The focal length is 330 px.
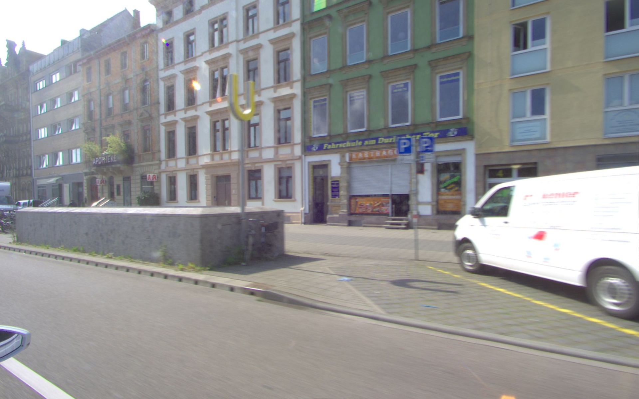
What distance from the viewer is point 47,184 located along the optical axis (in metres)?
38.8

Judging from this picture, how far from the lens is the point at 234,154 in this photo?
22388 mm

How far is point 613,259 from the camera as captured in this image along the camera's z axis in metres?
4.05

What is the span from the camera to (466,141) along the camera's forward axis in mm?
14514

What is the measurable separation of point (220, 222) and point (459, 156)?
1120 cm

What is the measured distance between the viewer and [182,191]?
25427mm

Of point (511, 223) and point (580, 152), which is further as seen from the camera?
point (580, 152)

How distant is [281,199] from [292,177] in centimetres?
169

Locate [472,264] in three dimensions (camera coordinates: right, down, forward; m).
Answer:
(3.08, 1.15, 6.60)

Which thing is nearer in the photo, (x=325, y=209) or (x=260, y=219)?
(x=260, y=219)

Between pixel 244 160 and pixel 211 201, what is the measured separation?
454 cm

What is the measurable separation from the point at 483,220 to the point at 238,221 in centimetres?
576

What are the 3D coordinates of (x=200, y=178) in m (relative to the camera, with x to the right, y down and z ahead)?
(-8.72, -1.94, 23.90)

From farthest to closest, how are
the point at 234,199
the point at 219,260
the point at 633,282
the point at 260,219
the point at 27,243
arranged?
the point at 234,199, the point at 27,243, the point at 260,219, the point at 219,260, the point at 633,282

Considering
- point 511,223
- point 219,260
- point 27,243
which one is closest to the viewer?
point 511,223

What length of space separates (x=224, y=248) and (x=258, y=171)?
43.1 ft

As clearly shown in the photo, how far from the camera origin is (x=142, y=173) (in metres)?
28.2

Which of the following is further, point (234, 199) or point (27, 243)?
point (234, 199)

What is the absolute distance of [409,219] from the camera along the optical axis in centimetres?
1596

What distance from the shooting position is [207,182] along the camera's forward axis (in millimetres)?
23801

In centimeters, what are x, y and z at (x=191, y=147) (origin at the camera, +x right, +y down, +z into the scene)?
(-967, -424, 2470)

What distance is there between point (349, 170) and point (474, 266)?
39.3 ft

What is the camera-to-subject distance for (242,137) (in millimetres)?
22300
